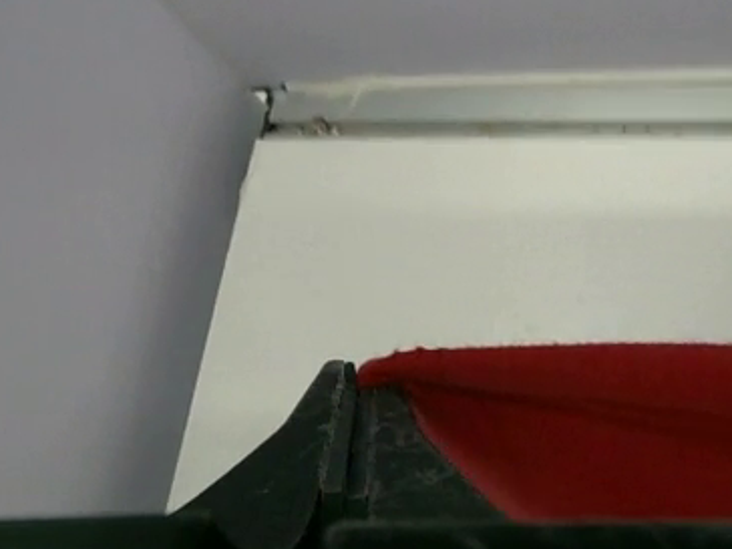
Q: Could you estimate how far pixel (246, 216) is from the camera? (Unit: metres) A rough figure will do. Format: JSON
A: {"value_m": 0.47}
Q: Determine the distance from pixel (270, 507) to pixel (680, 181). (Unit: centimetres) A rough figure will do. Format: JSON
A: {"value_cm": 35}
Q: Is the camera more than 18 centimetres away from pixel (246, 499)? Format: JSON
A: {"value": false}
